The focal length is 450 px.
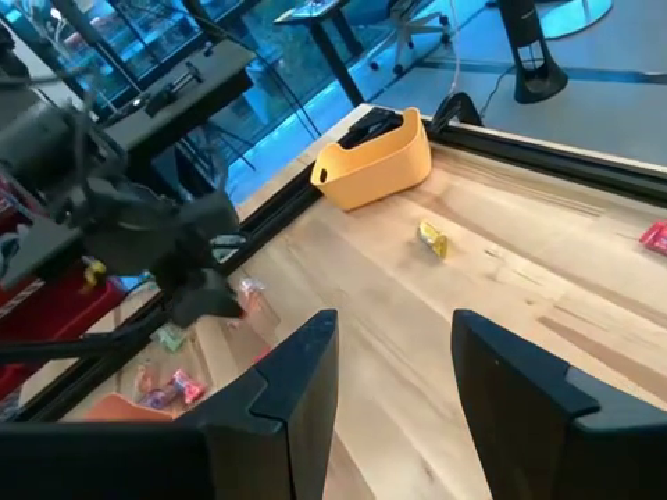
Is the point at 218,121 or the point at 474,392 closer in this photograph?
the point at 474,392

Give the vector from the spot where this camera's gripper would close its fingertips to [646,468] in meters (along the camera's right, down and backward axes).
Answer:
(0.015, 0.003, 0.064)

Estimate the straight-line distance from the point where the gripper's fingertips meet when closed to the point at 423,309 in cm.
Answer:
31.9

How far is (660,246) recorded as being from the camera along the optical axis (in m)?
0.325

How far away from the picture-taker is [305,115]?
11.413 ft

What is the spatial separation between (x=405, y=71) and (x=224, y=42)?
2215 mm

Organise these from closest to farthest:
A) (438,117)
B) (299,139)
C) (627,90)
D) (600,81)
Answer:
(438,117) → (627,90) → (600,81) → (299,139)

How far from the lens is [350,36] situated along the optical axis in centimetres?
342.0

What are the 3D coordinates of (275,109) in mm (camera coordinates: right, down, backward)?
(-443, -1103, -3576)

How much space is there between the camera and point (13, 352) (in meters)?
0.572

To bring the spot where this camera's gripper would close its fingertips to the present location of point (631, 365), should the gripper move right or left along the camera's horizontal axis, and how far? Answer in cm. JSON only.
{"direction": "right", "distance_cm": 17.9}

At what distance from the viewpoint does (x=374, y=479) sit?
32.8cm

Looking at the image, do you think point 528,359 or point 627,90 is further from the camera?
point 627,90

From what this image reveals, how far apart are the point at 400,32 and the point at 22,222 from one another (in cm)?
263.0

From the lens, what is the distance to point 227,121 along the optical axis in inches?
139.81

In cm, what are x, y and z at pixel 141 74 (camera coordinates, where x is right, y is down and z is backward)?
(-134.3, -123.3, -324.5)

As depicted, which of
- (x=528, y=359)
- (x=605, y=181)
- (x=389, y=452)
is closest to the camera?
(x=528, y=359)

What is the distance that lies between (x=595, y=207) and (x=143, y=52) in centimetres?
348.2

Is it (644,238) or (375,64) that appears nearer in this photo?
(644,238)

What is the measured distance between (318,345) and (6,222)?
2331mm

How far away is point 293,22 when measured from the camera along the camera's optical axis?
2.396 m

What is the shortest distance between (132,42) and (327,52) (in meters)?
1.532

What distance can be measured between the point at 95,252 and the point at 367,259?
0.274 meters

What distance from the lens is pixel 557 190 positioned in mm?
426

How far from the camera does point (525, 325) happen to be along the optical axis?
34.7cm

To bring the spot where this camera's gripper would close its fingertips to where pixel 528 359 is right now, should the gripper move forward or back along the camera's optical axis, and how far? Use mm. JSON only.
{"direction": "back", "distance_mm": 32}

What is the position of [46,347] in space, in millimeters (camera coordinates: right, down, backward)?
(-361, 124, -589)
